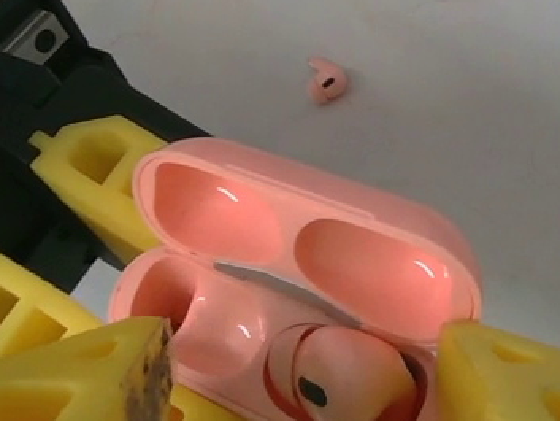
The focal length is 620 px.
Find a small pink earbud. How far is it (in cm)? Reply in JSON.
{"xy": [327, 84], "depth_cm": 31.8}
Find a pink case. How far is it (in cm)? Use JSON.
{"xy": [278, 243], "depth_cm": 9.9}
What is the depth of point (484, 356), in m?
0.08
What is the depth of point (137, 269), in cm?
11.2
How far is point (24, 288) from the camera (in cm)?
11.2
